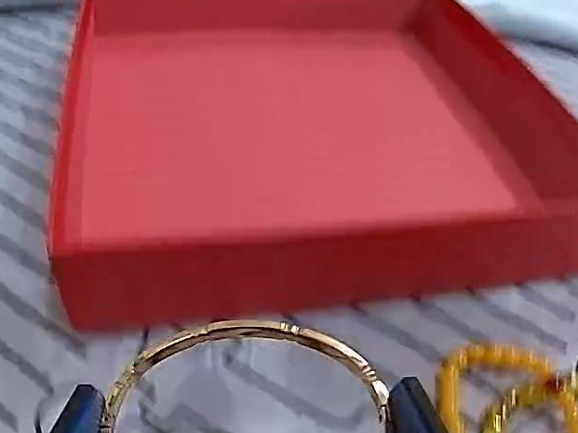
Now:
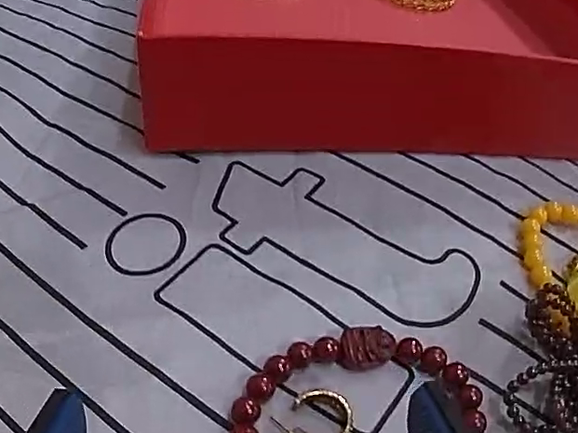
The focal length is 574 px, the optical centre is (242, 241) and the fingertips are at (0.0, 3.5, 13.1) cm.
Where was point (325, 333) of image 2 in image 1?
out of view
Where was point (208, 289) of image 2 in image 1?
out of view
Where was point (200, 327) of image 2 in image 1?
out of view
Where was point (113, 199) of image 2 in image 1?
[39, 368]
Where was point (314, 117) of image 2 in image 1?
[238, 284]
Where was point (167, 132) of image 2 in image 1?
[85, 315]
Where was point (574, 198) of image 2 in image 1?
[502, 334]
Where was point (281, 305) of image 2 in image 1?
out of view
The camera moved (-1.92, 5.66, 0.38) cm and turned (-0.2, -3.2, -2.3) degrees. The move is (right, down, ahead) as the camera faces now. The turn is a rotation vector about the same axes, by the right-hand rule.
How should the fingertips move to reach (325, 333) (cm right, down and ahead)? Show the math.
In image 1: out of view, so can't triangulate
Depth: about 16.2 cm
Right of the camera = (x - centre x) * depth / focal length = (325 - 242) * 16.2 / 574 = 2.3 cm
Down from the camera = (y - centre y) * depth / focal length = (333 - 241) * 16.2 / 574 = 2.6 cm
From the fingertips = (right, down, depth) - fingertips = (2.3, 2.6, 16.2) - (0.0, 3.5, 13.1) = (2.3, -0.9, 3.1) cm
Between the fingers? no
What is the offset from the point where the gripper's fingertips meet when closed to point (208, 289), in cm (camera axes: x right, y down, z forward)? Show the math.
In image 1: out of view, so can't triangulate
Depth: about 17.1 cm
Right of the camera = (x - centre x) * depth / focal length = (208 - 242) * 17.1 / 574 = -1.0 cm
Down from the camera = (y - centre y) * depth / focal length = (289 - 241) * 17.1 / 574 = 1.4 cm
From the fingertips = (right, down, depth) - fingertips = (-1.0, 1.4, 17.1) - (0.0, 3.5, 13.1) = (-1.0, -2.1, 4.0) cm
Between the fingers? no
